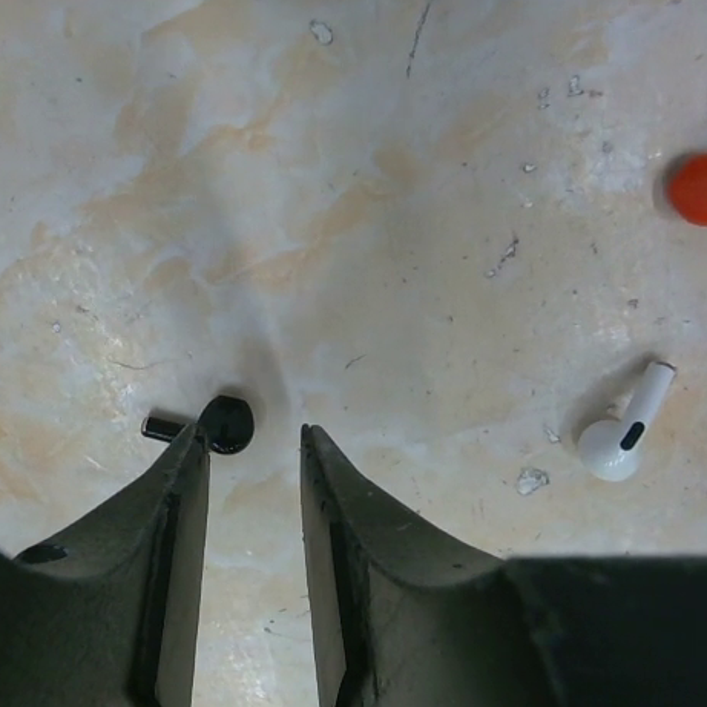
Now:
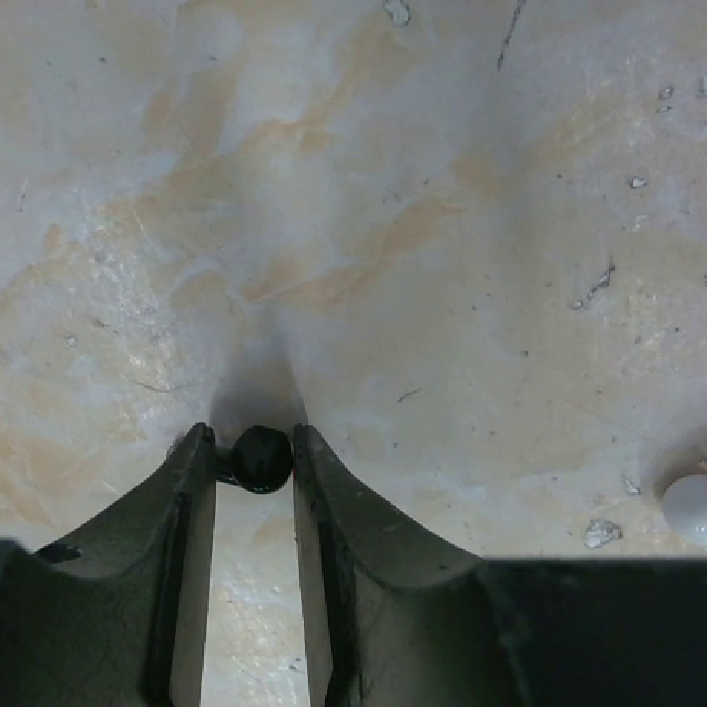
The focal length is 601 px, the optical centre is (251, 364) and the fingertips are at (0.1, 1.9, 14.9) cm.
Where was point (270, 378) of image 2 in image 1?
[232, 352]
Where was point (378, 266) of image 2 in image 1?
[319, 247]
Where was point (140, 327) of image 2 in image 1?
[117, 311]
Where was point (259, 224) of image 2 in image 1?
[217, 215]
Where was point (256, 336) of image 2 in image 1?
[219, 315]
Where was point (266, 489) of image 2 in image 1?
[230, 450]
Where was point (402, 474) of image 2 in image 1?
[354, 435]
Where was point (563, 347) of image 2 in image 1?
[482, 312]
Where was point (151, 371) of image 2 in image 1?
[127, 351]
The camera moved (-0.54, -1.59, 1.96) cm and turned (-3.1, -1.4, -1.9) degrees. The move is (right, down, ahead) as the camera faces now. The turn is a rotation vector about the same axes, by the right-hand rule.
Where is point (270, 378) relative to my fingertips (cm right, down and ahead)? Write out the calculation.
In image 1: (232, 352)
Lens distortion: small
With the camera's turn undone = (232, 352) rotated by (3.1, 1.4, 1.9) degrees = (248, 319)
Shift in y = 319 − 378 = -59 px
Pixels from centre = 319 − 364 = -45 px
Depth = (focal length × move down − pixels from centre × move ahead) ÷ shift = (601 × (-1.59) − (-45) × 1.96) ÷ (-59) = (-955.59 − (-88.2)) ÷ (-59) = -867.39 ÷ (-59) = 14.7 cm
Right of the camera = (x − centre x) × depth ÷ focal length = (270 − 251) × 14.7 ÷ 601 = 0.5 cm
Down from the camera = (y − centre y) × depth ÷ focal length = (378 − 364) × 14.7 ÷ 601 = 0.3 cm
From the fingertips = (right, down, depth) − fingertips = (0.5, 0.3, 14.7) − (0.1, 1.9, 14.9) = (0.4, -1.6, -0.2) cm
Between the fingers? maybe
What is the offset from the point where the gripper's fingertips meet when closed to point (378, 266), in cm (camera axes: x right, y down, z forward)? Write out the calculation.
In image 1: (319, 247)
Lens distortion: small
With the camera's turn undone = (319, 247) rotated by (3.1, 1.4, 1.9) degrees = (339, 215)
Shift in y = 215 − 266 = -51 px
Pixels from centre = 215 − 364 = -149 px
Depth = (focal length × move down − pixels from centre × move ahead) ÷ shift = (601 × (-1.59) − (-149) × 1.96) ÷ (-51) = (-955.59 − (-292.04)) ÷ (-51) = -663.55 ÷ (-51) = 13.0 cm
Right of the camera = (x − centre x) × depth ÷ focal length = (378 − 251) × 13.0 ÷ 601 = 2.7 cm
Down from the camera = (y − centre y) × depth ÷ focal length = (266 − 364) × 13.0 ÷ 601 = -2.1 cm
From the fingertips = (right, down, depth) − fingertips = (2.7, -2.1, 13.0) − (0.1, 1.9, 14.9) = (2.6, -4.0, -1.9) cm
Between the fingers? no
